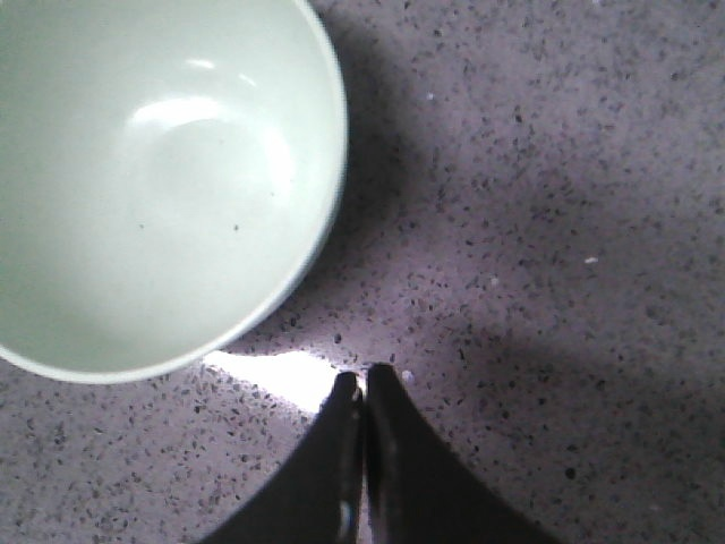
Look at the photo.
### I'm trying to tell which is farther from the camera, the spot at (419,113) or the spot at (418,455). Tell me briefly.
I think the spot at (419,113).

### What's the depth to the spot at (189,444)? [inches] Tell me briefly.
7.8 inches, roughly.

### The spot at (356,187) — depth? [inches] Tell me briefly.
7.9 inches, roughly.

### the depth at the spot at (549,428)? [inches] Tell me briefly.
About 7.1 inches from the camera.

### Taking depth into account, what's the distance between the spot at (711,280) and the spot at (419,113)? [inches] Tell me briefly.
That's roughly 4.3 inches.

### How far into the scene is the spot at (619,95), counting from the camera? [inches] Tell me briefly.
Maybe 7.4 inches.

